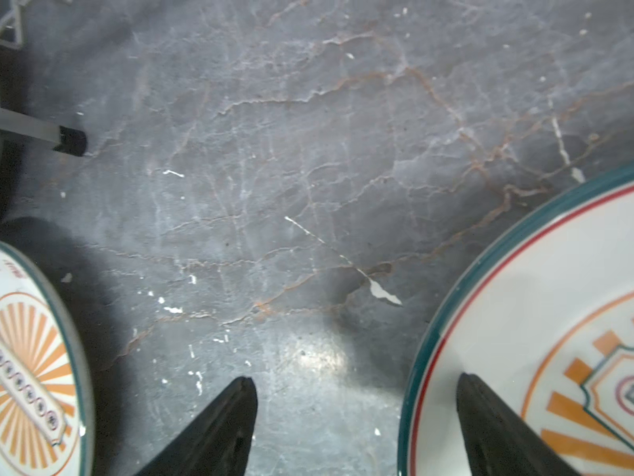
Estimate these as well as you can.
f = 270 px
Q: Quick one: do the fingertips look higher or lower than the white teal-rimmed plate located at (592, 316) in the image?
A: lower
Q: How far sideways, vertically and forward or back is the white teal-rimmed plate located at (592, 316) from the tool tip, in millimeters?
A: 82 mm right, then 24 mm up, then 7 mm forward
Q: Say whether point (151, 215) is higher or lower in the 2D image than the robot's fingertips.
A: higher
